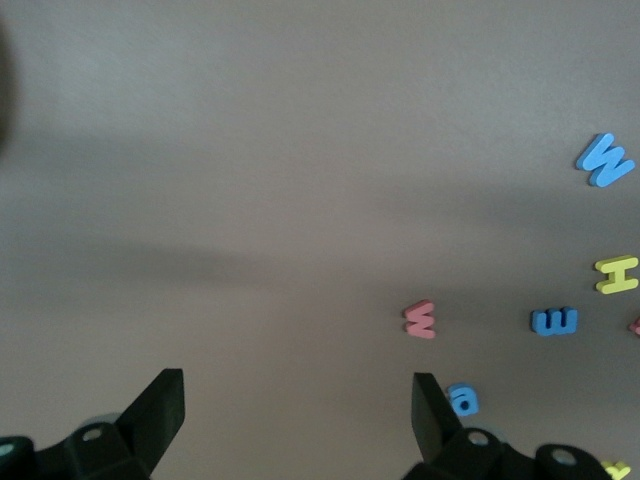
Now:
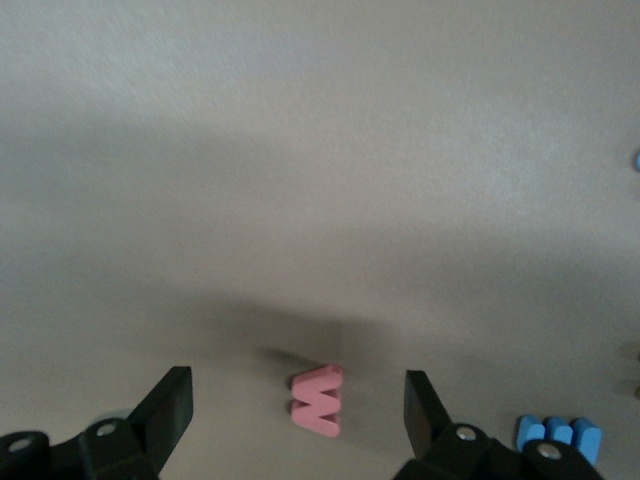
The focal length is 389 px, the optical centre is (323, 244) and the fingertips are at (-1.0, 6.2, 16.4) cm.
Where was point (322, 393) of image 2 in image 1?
[423, 315]
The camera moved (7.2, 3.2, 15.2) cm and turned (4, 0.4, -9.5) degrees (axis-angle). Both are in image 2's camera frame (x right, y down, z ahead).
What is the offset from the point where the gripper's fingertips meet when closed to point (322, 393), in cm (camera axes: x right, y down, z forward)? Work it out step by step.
Same point in image 1: (423, 315)
Lens distortion: small
Corrected for the turn = (423, 315) rotated by (-4, -0.4, 9.5) degrees = (406, 359)
Shift in x = 406 − 322 = 84 px
Pixels from centre = 406 − 323 = 83 px
Depth = (focal length × move right − pixels from centre × move ahead) / shift = (389 × 7.2 − 83 × 15.2) / 84 = (2800.8 − 1261.6) / 84 = 1539.2 / 84 = 18.3 cm
Right of the camera = (x − centre x) × depth / focal length = (322 − 323) × 18.3 / 389 = 0.0 cm
Down from the camera = (y − centre y) × depth / focal length = (393 − 244) × 18.3 / 389 = 7.0 cm
From the fingertips = (right, down, depth) − fingertips = (0.0, 7.0, 18.3) − (-1.0, 6.2, 16.4) = (1.0, 0.8, 1.9) cm
Is that point where the fingertips would close? no
